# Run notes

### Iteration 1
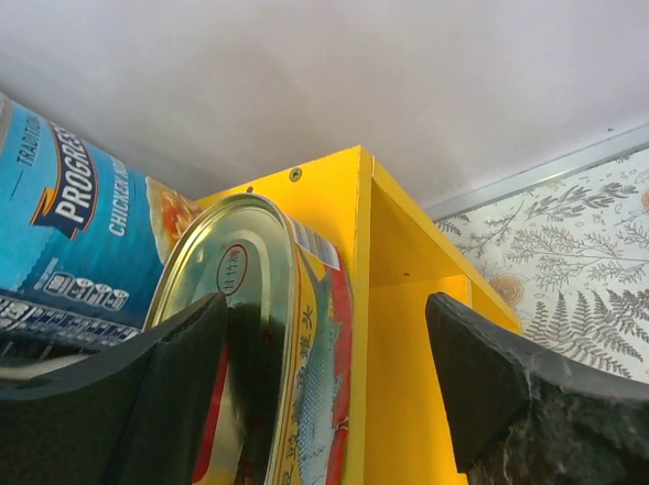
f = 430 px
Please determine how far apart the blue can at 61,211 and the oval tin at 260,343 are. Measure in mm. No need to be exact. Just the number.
80
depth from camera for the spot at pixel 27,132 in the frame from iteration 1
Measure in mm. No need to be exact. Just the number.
140

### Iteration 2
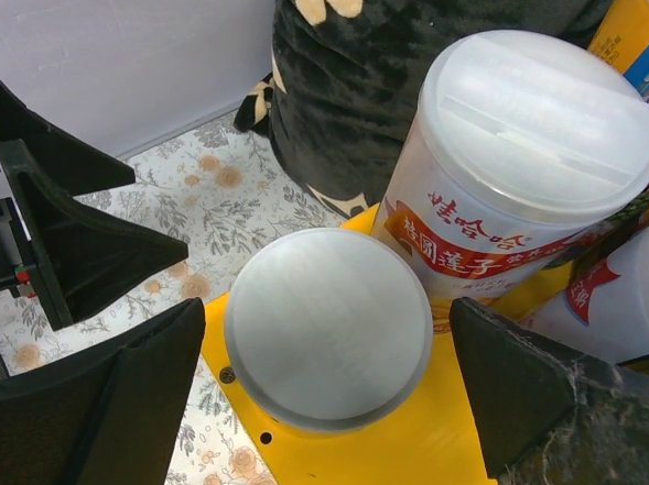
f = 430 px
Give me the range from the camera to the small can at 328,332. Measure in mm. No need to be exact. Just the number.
130
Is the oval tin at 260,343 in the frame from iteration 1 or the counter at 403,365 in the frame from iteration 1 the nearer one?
oval tin

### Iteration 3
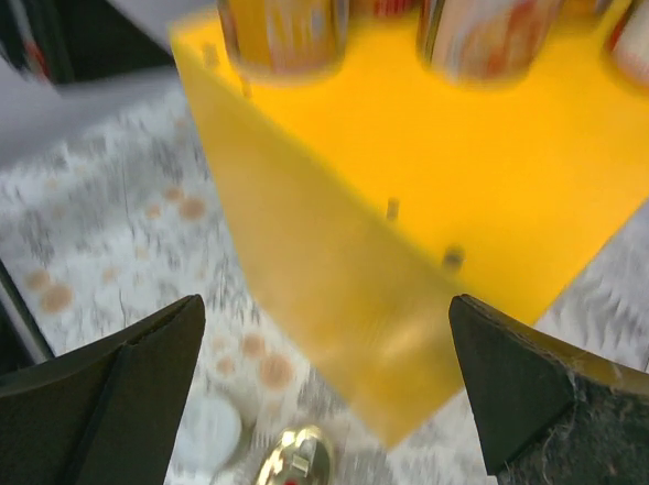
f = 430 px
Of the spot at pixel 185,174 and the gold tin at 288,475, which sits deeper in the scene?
spot at pixel 185,174
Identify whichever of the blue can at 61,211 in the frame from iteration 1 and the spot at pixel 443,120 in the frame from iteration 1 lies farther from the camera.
spot at pixel 443,120 in the frame from iteration 1
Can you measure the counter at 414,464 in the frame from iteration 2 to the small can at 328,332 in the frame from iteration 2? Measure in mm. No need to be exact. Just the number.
94

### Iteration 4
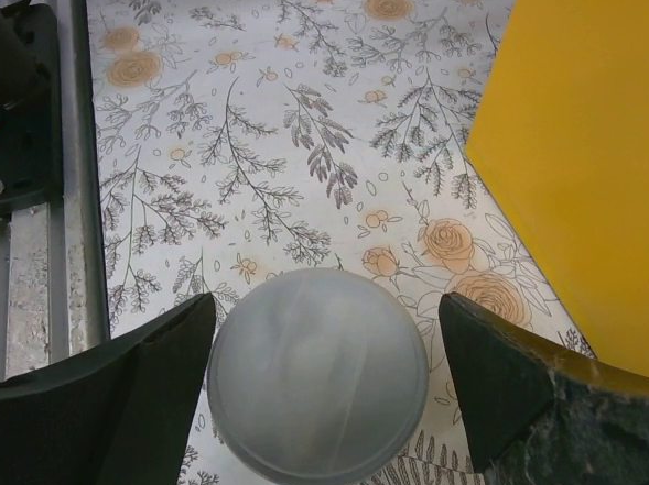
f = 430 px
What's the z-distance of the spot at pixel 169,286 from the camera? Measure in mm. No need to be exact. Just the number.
224
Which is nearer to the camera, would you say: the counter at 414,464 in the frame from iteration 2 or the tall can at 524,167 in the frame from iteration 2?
tall can
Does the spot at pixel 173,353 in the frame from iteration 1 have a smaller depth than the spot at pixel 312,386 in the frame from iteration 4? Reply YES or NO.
YES
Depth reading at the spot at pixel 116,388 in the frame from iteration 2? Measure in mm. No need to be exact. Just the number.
87
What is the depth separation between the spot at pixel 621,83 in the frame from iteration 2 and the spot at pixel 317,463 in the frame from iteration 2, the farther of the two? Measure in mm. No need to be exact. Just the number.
58
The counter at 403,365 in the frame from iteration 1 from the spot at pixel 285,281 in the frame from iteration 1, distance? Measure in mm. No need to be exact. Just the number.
195
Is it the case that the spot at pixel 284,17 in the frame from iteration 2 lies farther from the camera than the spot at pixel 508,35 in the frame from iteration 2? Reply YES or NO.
YES
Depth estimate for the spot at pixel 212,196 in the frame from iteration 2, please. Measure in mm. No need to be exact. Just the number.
639
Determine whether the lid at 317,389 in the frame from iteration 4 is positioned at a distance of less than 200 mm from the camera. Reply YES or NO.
YES
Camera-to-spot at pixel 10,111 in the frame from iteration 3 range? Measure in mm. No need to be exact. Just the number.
643
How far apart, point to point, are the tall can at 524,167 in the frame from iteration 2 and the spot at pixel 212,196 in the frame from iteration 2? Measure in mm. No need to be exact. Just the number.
575
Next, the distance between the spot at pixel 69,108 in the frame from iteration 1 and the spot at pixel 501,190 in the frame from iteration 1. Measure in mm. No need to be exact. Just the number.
477
